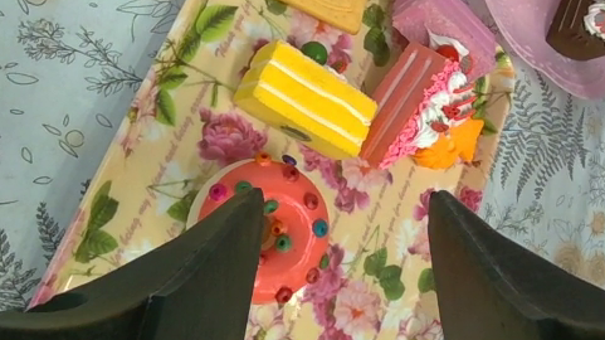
With col = 1 - int(2 * x / width), which index would the chocolate cake at pixel 586,35 get, column 1 or column 0? -> column 0
As the camera sees it, on which side, left or right, is the red round cake at pixel 294,237 free to be touched without a sideways swipe also catching the chocolate cake at pixel 586,35? -> left
After turning the picture upside down, would the red round cake at pixel 294,237 end up nearer the bottom edge than the chocolate cake at pixel 586,35? -> no
